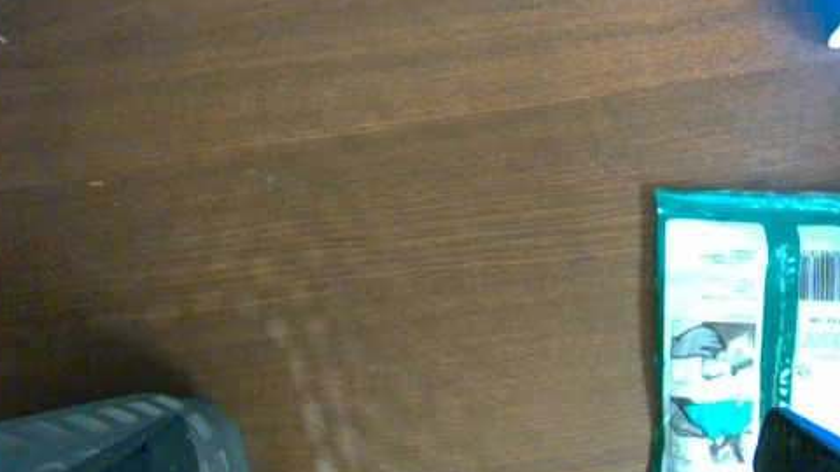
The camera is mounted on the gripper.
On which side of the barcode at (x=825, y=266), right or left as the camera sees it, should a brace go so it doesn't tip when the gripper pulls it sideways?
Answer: left
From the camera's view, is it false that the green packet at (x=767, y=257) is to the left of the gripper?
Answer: yes
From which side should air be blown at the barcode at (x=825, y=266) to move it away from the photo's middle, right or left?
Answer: left
